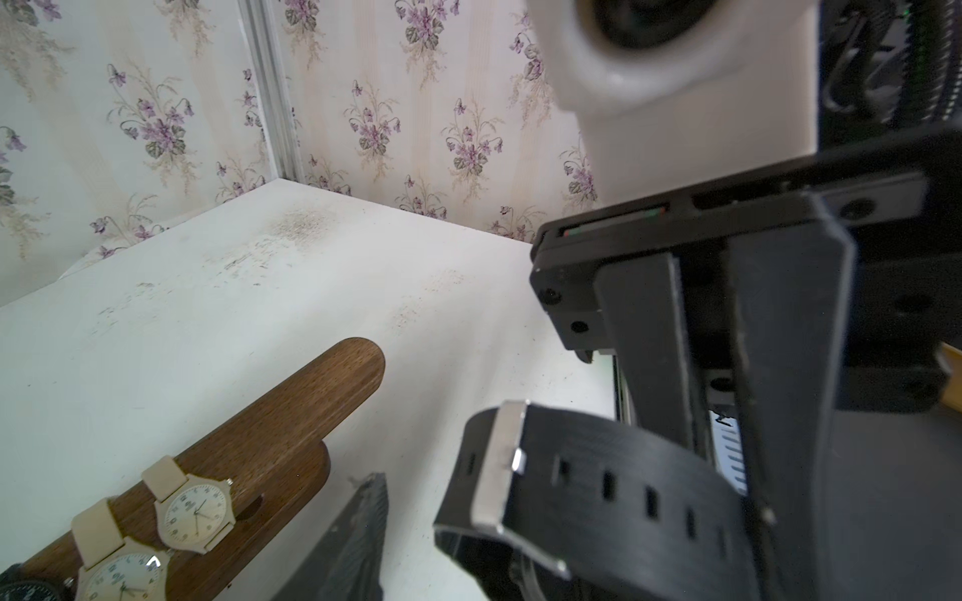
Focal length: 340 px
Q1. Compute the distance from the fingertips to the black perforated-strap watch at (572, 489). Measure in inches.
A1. Distance from the fingertips to the black perforated-strap watch at (572, 489): 1.8 inches.

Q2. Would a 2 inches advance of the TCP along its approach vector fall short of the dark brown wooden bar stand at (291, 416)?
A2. yes

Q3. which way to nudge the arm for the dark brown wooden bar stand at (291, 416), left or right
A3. The side of the gripper that the dark brown wooden bar stand at (291, 416) is on is the left.

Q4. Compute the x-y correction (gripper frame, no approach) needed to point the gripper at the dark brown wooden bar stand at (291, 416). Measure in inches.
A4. The sideways and vertical offset from the gripper's axis to the dark brown wooden bar stand at (291, 416) is 5.3 inches to the left and 3.8 inches down.

